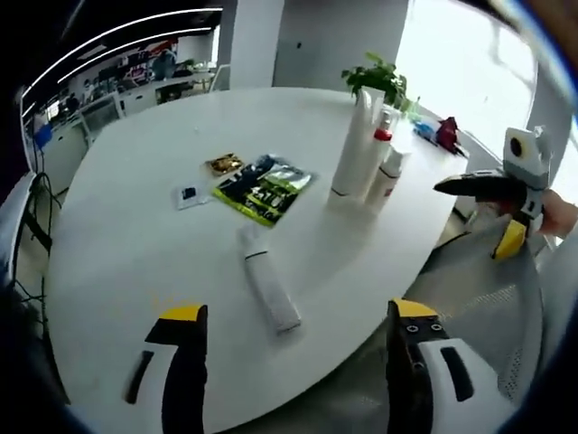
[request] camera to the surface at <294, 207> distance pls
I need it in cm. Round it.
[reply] 29 cm
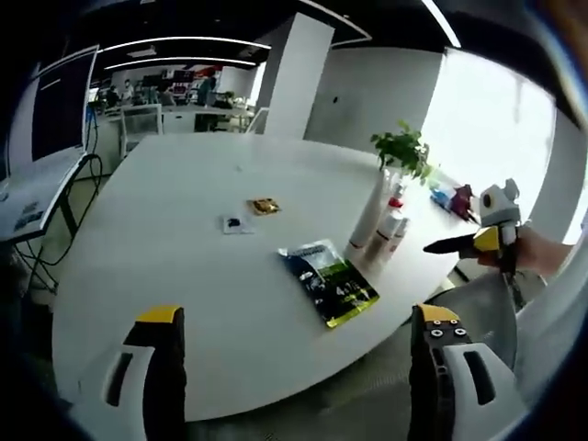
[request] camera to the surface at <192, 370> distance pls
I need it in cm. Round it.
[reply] 14 cm
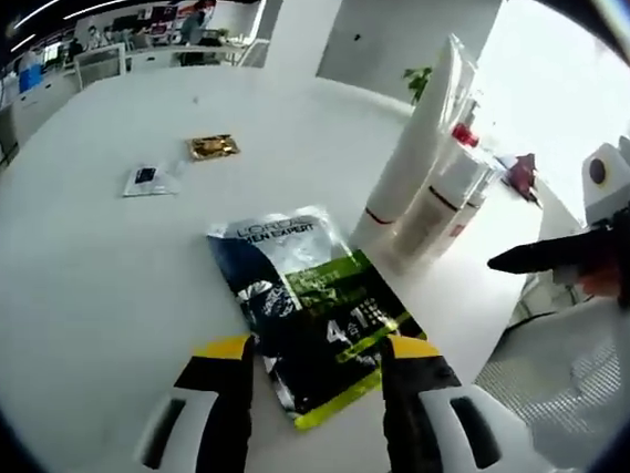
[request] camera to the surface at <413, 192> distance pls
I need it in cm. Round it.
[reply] 17 cm
